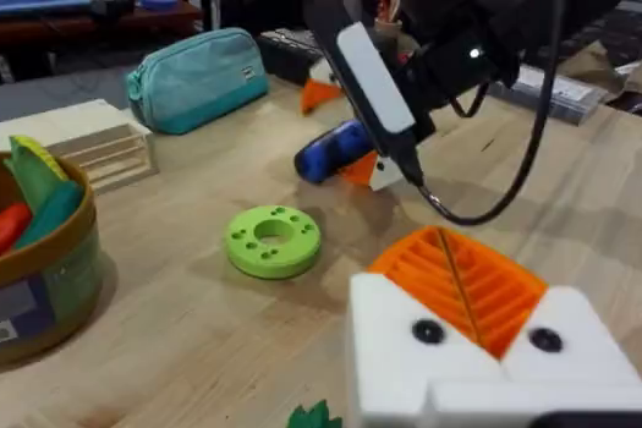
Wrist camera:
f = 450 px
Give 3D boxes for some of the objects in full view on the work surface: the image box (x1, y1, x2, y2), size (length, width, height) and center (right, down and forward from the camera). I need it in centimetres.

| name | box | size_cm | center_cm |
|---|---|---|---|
| green plastic ring | [225, 205, 322, 279] | [8.4, 8.1, 2.1] | [-4.5, 2.9, 41.6] |

